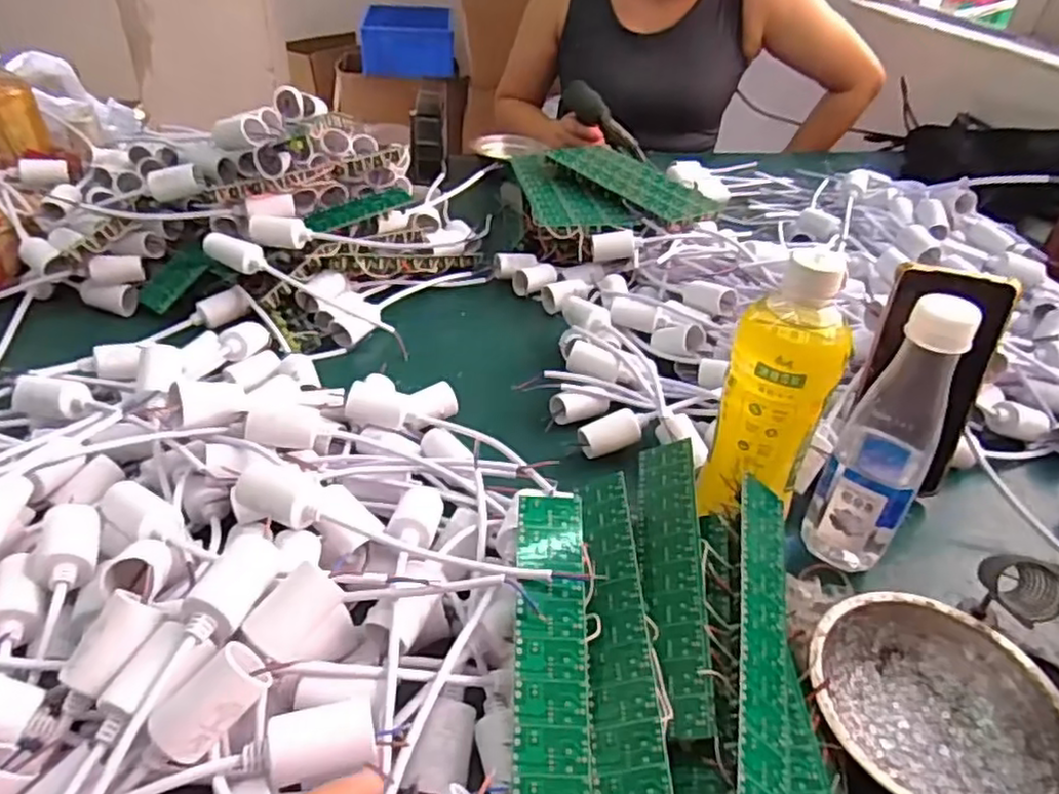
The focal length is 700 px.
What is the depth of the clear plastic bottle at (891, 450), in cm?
43.9
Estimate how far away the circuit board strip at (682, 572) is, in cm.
40.3
